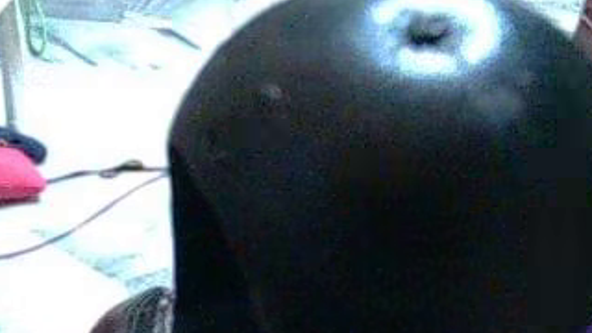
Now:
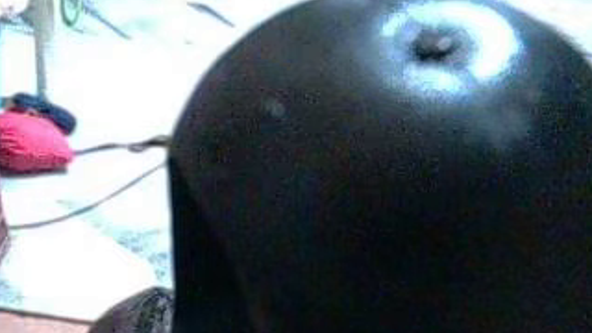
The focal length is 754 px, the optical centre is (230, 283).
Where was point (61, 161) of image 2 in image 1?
[33, 191]
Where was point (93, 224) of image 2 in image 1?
[68, 252]
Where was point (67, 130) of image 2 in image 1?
[38, 159]
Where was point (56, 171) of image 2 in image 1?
[28, 200]
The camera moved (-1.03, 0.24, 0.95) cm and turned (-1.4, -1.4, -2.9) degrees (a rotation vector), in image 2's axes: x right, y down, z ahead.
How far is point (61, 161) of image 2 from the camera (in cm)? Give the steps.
Same point in image 1: (33, 191)
Lens distortion: small
Without the rotation = (33, 191) rotated by (1.4, 1.4, 2.9) degrees = (57, 163)
Parallax in x = 57 - 61 = -4 px, too small to triangulate
Depth ≈ 148.7 cm
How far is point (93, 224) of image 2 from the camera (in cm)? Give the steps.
Same point in image 1: (68, 252)
Lens distortion: small
Without the rotation = (68, 252) rotated by (1.4, 1.4, 2.9) degrees = (89, 226)
Parallax in x = 89 - 93 = -4 px, too small to triangulate
Depth ≈ 138.9 cm
